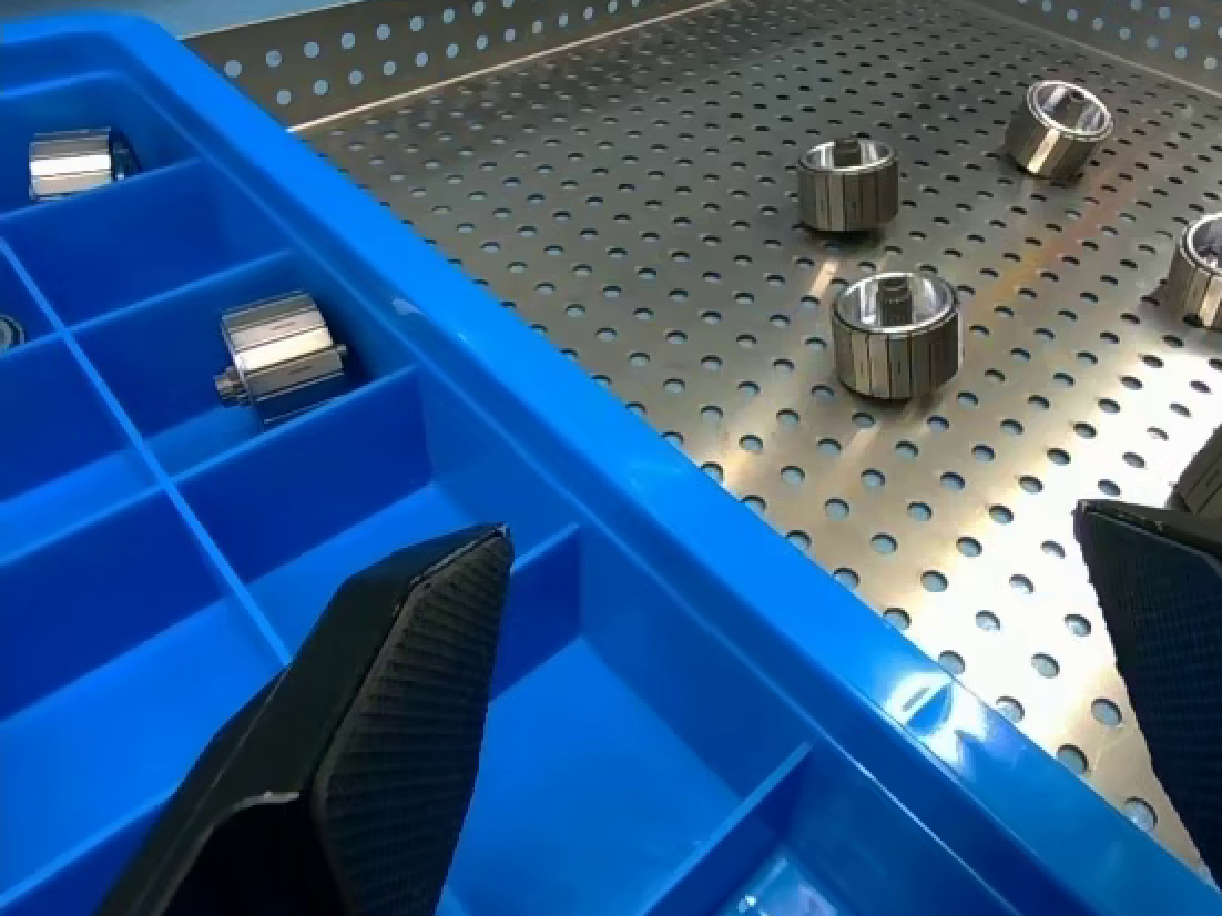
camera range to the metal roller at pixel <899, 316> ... 0.255 m
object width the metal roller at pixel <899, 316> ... 0.037 m
